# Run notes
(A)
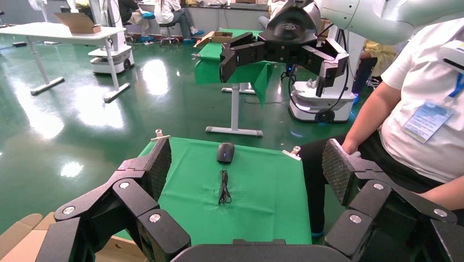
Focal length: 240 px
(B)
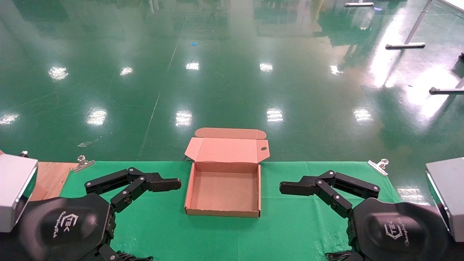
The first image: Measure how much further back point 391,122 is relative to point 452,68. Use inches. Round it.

6 inches

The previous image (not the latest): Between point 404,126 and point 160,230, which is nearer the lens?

Point 160,230

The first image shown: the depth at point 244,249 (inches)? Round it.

3 inches

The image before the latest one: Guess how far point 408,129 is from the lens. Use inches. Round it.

25 inches

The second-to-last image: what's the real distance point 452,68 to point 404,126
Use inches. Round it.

7 inches

